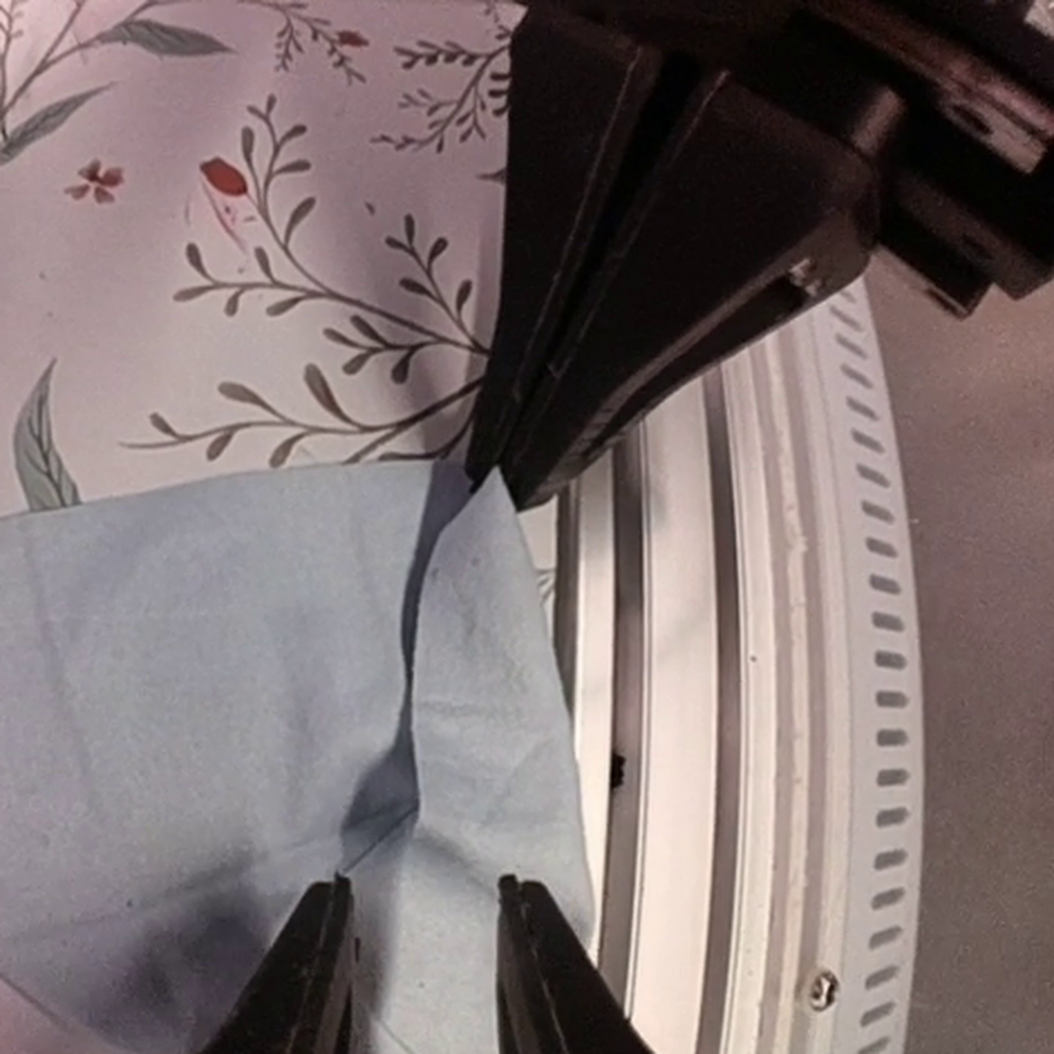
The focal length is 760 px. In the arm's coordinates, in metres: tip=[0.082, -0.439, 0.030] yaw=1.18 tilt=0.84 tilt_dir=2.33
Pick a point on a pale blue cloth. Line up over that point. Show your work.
Pale blue cloth: at (175, 706)
Spot straight below the gripper: (369, 886)
Gap right in the image ≈ -0.032 m
Gap up in the image ≈ 0.028 m
Image right, in the arm's axes = (cos(yaw), sin(yaw)) = (cos(1.18), sin(1.18)) = (0.381, 0.925)
Image up, in the arm's axes = (-sin(yaw), cos(yaw)) = (-0.925, 0.381)
Move = gap right * image right + gap up * image up = -0.032 * (0.381, 0.925) + 0.028 * (-0.925, 0.381) = (-0.038, -0.019) m
New position = tip + move = (0.082, -0.439) + (-0.038, -0.019) = (0.044, -0.458) m
Distance to move = sqrt((-0.038)^2 + (-0.019)^2) = 0.042 m
Lined up already (within 0.02 m)? 0.042 >= 0.02, so no
